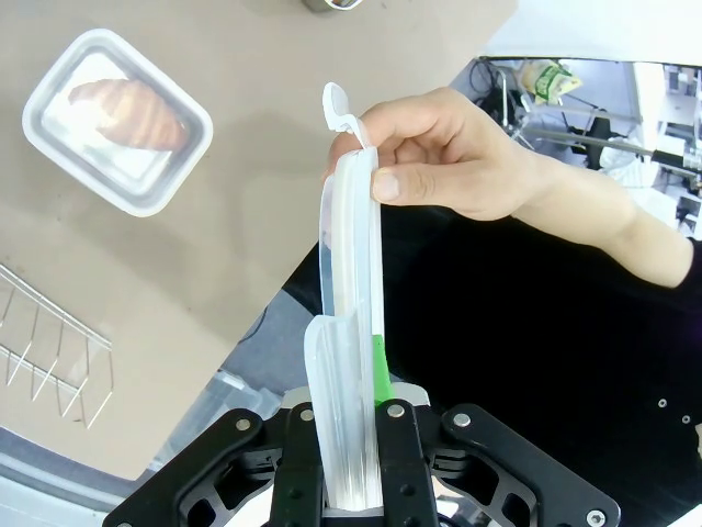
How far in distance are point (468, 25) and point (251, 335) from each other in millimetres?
1400

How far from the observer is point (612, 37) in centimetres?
116.6

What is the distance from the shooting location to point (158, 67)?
0.375 meters

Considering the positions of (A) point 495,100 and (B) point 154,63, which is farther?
(A) point 495,100

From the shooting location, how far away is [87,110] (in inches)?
13.43

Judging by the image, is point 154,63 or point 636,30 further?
point 636,30

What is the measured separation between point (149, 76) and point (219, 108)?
0.346ft

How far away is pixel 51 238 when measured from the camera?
364 mm

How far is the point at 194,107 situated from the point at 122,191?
0.131m

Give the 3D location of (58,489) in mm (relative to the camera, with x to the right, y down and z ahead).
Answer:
(-1252, 922, 1191)

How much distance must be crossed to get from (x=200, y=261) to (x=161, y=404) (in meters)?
0.221

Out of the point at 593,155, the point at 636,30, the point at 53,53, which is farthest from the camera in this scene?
the point at 593,155

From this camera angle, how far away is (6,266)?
33.4cm

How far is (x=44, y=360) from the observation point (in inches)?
15.36

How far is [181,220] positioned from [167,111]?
0.448 ft

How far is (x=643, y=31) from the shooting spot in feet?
3.357

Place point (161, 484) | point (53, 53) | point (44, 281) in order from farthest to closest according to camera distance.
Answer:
point (44, 281) > point (53, 53) > point (161, 484)

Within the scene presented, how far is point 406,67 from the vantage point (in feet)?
1.894

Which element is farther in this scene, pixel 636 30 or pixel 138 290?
pixel 636 30

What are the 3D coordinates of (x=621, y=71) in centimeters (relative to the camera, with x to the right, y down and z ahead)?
(126.8, -94.4, 139.1)

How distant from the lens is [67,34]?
29.5 centimetres

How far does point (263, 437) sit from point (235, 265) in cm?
44.5

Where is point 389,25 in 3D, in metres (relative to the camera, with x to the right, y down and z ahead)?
(0.060, -0.380, 0.531)
